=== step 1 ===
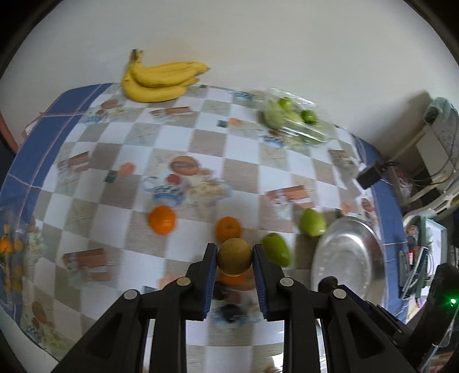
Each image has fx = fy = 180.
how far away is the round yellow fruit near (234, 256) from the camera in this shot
10.9 cm

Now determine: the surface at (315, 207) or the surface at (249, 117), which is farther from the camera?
The surface at (249, 117)

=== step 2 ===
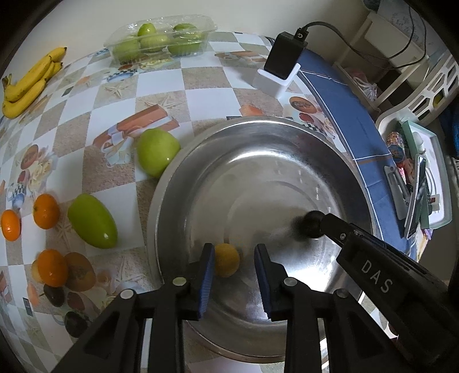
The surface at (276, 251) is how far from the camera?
16.0 cm

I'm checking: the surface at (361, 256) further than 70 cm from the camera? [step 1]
No

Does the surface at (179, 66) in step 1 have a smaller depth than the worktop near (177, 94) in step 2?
No

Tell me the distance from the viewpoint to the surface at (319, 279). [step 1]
25.5 cm

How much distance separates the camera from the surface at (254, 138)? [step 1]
34.7 cm

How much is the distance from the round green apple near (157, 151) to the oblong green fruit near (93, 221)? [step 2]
7.6 cm

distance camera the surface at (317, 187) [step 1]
33.7 cm

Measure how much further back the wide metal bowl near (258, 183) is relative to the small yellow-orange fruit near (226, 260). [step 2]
4.8 cm

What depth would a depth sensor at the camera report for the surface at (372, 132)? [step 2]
27.9 cm

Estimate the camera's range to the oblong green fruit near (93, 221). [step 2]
10.4 cm

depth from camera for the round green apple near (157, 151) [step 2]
12.7 cm

